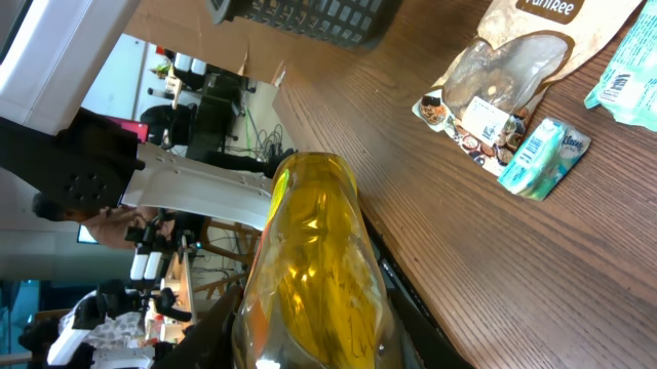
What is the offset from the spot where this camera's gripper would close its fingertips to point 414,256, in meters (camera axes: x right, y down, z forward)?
(0.126, 0.070, 0.378)

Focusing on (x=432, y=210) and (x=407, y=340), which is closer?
(x=407, y=340)

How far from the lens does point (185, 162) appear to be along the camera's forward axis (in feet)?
1.34

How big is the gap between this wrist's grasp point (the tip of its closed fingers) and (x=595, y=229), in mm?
321

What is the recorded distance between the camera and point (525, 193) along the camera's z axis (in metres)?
0.33

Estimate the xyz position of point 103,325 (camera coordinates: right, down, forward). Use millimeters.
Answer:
(-827, 530, 1225)

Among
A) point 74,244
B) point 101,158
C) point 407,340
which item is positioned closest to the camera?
point 407,340

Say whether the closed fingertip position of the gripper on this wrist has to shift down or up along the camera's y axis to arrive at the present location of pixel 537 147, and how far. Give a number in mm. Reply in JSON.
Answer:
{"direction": "up", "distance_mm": 68}

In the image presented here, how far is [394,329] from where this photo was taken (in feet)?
0.27

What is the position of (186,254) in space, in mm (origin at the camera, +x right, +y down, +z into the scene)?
(-774, 399, 1845)

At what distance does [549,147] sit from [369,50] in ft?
1.41

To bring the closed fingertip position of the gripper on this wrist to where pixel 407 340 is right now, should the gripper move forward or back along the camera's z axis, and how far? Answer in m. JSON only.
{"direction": "back", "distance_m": 0.022}

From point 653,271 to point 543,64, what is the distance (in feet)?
0.70

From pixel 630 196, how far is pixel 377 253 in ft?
1.07

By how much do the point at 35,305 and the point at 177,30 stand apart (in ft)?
16.74

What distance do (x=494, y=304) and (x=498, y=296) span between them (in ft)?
0.04

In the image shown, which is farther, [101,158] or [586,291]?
[101,158]

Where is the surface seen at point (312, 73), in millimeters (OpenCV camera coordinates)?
(-32, -273, 826)

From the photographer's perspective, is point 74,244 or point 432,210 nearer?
point 432,210

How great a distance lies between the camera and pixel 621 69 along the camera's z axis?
0.28 m

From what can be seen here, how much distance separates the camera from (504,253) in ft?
1.20

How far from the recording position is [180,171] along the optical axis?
396mm

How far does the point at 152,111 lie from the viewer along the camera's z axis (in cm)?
441.1

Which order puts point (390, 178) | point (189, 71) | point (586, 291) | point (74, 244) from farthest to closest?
1. point (74, 244)
2. point (189, 71)
3. point (390, 178)
4. point (586, 291)

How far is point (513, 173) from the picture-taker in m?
0.32

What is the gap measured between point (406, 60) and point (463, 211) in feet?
0.91

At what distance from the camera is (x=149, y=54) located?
441.5 centimetres
